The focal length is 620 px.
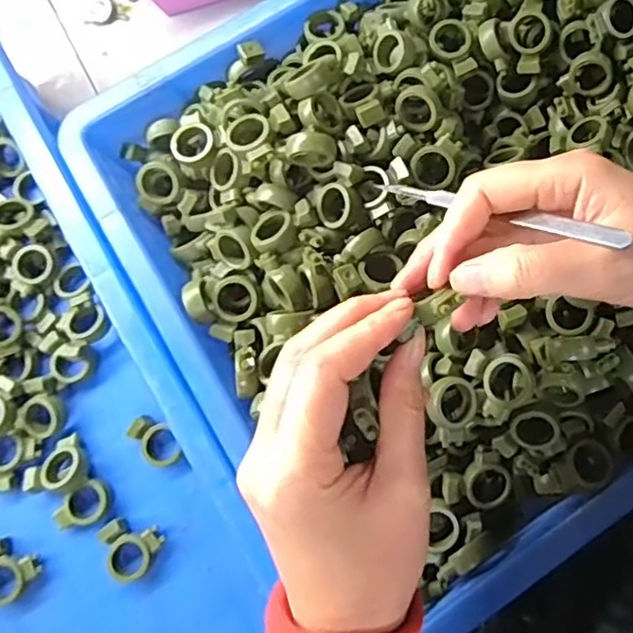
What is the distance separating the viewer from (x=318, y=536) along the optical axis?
0.815 ft

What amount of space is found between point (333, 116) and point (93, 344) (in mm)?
225

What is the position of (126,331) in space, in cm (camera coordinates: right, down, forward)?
(-9.8, 0.4, 39.3)

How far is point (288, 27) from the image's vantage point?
15.65 inches

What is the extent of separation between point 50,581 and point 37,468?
2.76 inches

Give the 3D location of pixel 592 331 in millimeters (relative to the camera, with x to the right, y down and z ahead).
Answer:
(153, 8, 321)

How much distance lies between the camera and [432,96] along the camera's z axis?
1.147ft

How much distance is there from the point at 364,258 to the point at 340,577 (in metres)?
0.167

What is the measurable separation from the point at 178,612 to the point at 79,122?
1.026 feet

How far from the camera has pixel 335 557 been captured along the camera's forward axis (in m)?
0.252

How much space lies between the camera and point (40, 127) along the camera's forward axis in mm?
427

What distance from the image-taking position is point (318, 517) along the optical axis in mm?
245

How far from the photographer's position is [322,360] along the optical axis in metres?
0.244

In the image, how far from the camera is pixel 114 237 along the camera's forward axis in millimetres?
405

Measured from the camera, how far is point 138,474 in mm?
461

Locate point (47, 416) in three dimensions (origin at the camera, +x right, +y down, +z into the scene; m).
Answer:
(-0.162, 0.059, 0.475)
